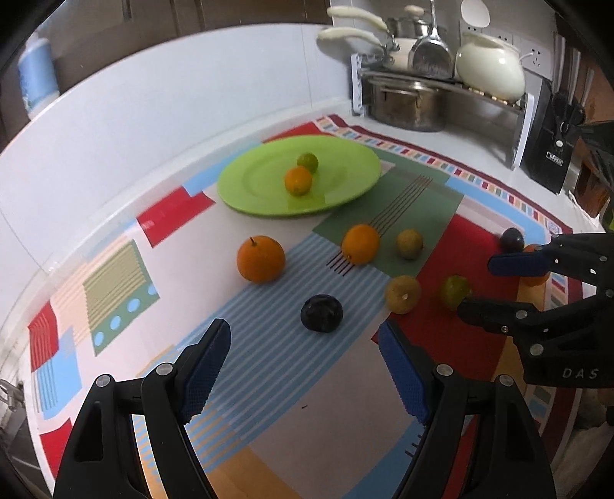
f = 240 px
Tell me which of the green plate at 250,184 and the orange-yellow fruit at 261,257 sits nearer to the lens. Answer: the orange-yellow fruit
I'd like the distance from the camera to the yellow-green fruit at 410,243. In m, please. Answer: 0.179 meters
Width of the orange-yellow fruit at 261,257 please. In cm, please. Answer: 3.8 centimeters
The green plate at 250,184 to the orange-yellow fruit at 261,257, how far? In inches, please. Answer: 6.3 inches
